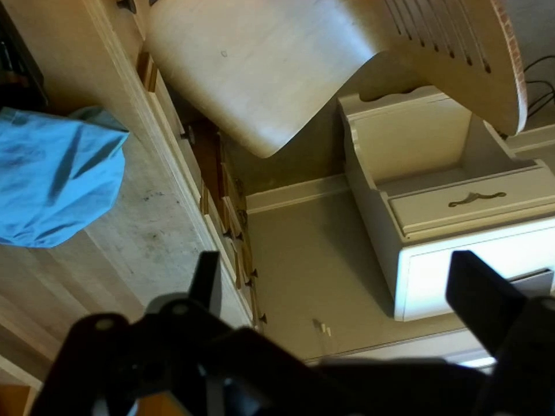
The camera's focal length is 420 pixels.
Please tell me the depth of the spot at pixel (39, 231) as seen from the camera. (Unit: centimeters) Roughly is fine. 59
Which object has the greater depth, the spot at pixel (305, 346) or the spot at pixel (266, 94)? spot at pixel (305, 346)
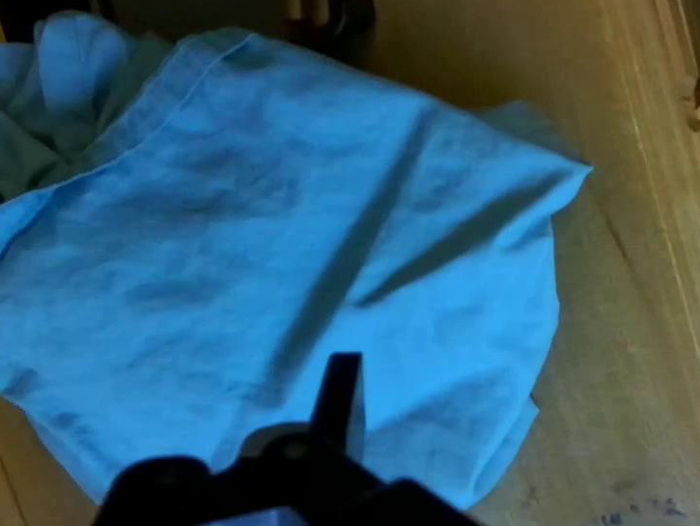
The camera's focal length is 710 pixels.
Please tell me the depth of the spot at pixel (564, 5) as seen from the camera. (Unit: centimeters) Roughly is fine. 26
